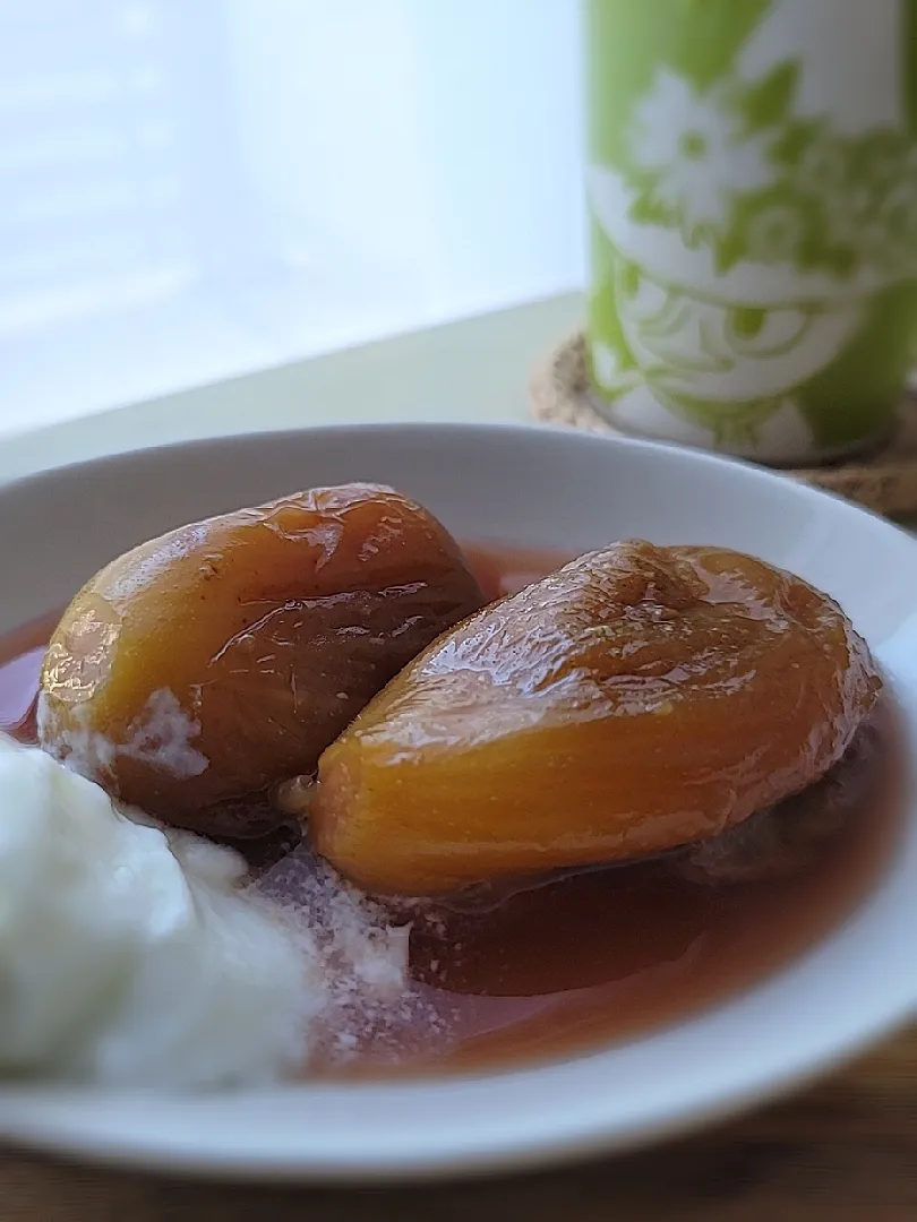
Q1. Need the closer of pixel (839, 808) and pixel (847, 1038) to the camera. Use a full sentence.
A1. Weighing pixel (839, 808) against pixel (847, 1038) for camera distance, the nearer is pixel (847, 1038).

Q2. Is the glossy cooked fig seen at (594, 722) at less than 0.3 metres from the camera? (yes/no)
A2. yes

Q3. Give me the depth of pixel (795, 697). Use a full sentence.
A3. The depth of pixel (795, 697) is 0.192 metres.

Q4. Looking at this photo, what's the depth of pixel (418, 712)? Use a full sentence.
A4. Pixel (418, 712) has a depth from the camera of 0.190 metres.

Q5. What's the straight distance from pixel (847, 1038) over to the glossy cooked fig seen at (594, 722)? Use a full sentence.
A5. The estimated distance from the glossy cooked fig seen at (594, 722) to pixel (847, 1038) is 0.039 metres.

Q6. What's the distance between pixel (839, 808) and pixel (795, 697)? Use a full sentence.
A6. The distance of pixel (839, 808) from pixel (795, 697) is about 0.019 metres.

